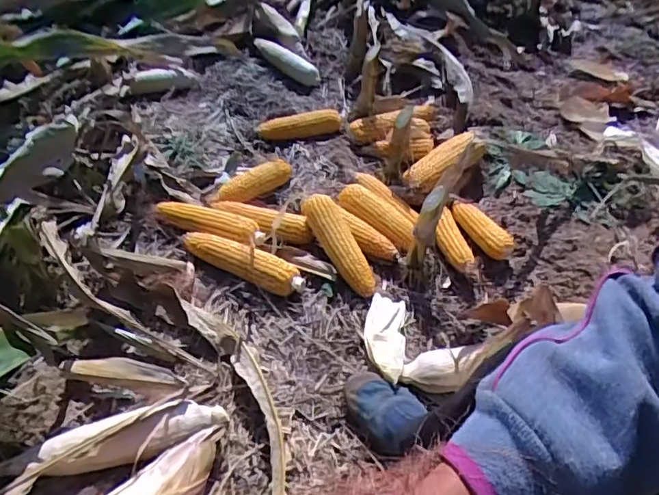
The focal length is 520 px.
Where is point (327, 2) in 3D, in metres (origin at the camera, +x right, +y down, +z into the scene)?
(-0.006, -0.825, 1.751)

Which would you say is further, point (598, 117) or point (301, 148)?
point (598, 117)

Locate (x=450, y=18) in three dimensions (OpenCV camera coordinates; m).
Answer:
(0.366, -0.693, 1.577)

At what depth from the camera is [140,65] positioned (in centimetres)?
135.8

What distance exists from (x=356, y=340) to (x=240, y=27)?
46.06 inches

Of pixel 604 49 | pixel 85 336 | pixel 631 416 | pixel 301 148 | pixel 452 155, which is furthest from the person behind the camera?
pixel 604 49

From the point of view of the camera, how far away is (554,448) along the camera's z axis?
0.265 metres

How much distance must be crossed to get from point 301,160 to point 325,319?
46.7 centimetres

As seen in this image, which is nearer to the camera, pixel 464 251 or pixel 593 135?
pixel 464 251

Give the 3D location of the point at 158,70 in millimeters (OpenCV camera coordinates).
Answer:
(-438, -456, 1337)

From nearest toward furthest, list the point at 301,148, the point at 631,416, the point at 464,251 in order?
the point at 631,416, the point at 464,251, the point at 301,148

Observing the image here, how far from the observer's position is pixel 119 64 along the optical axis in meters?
1.374

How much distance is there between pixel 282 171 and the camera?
3.644ft

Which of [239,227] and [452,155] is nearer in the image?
[239,227]

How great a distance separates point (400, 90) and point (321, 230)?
66.4 centimetres

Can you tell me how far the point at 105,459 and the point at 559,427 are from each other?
0.603 metres

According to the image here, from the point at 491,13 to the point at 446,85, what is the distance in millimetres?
566

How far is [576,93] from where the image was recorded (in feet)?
4.785

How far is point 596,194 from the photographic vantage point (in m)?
1.158

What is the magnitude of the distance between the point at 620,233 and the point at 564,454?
972mm

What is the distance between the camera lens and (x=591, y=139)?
51.73 inches

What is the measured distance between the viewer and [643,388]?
26.5 cm

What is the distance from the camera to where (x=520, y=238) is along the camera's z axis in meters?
1.011
